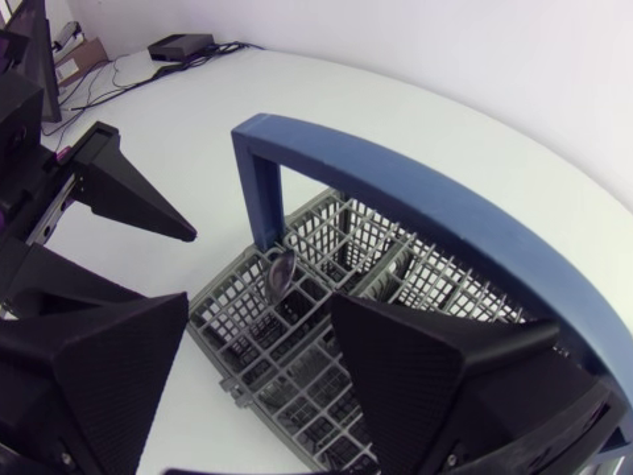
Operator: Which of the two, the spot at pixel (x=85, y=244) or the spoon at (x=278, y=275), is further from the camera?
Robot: spot at pixel (x=85, y=244)
